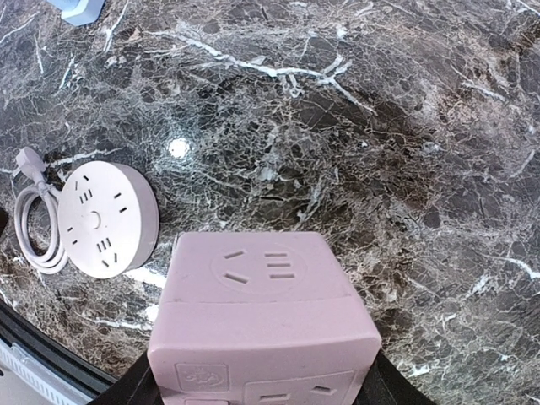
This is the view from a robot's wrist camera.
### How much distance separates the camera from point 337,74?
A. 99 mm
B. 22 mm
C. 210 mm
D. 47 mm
C.

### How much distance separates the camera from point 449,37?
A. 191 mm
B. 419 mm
A.

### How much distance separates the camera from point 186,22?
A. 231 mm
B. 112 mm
A.

